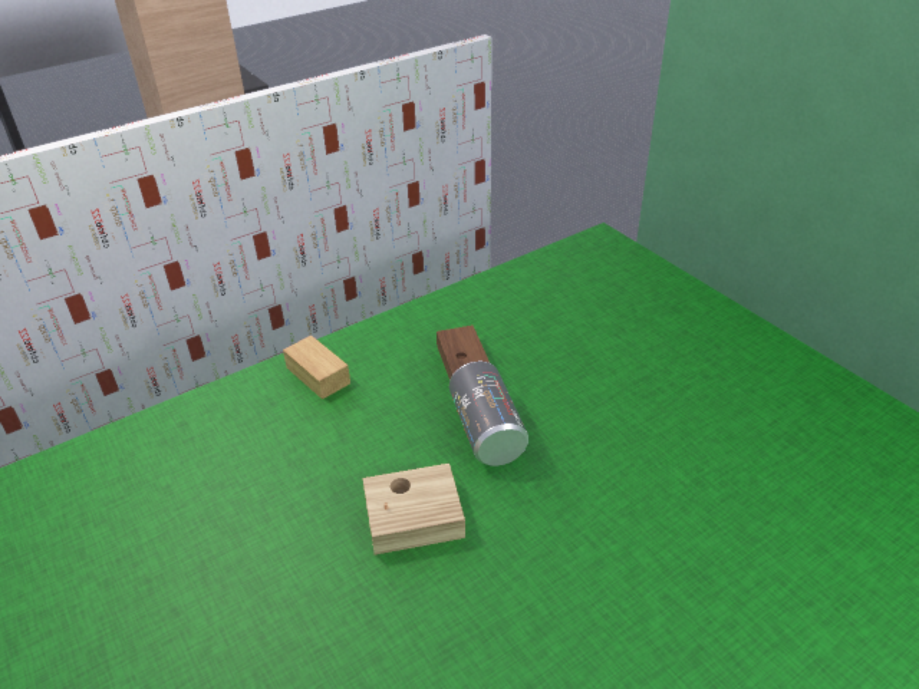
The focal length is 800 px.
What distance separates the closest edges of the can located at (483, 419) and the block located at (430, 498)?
Around 32 mm.
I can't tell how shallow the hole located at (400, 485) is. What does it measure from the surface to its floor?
Around 20 mm.
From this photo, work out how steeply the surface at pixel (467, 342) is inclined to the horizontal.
Around 0°.
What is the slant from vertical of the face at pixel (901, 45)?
Around 0°.
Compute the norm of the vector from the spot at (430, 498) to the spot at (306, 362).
Around 282 mm.
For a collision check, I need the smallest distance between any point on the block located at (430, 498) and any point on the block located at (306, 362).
Around 175 mm.
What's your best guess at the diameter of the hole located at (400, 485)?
Around 23 mm.
